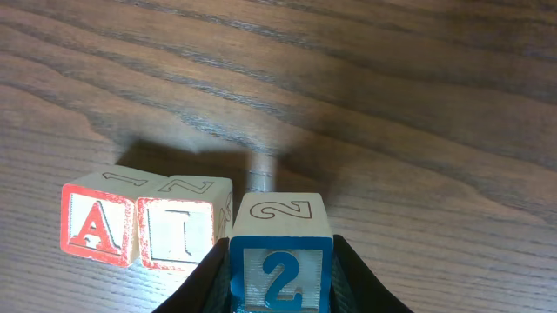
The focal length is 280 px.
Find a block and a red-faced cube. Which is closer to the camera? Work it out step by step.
Block: at (281, 242), depth ≈ 7.9 cm
Red-faced cube: at (184, 209), depth ≈ 10.3 cm
Compare the depths: 7.9 < 10.3
Closer to the camera: block
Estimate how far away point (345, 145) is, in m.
0.12
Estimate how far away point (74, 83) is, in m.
0.13
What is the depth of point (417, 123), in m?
0.12
